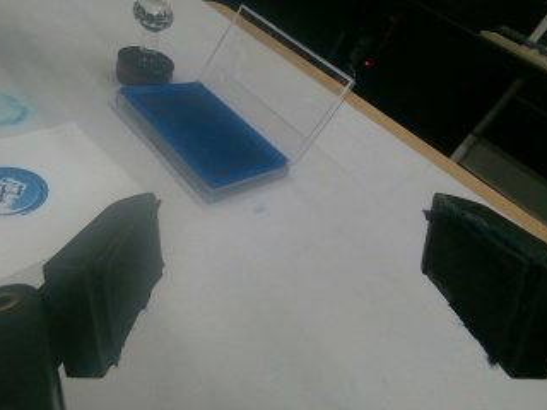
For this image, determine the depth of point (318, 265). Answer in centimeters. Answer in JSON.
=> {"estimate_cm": 26.2}
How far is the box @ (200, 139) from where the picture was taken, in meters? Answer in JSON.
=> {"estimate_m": 0.297}
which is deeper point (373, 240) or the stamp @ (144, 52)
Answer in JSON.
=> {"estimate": "stamp @ (144, 52)"}
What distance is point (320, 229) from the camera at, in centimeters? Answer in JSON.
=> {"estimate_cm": 29.1}
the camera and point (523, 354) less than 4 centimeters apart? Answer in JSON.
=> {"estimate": false}
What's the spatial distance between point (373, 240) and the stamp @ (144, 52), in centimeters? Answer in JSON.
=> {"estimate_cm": 27.4}
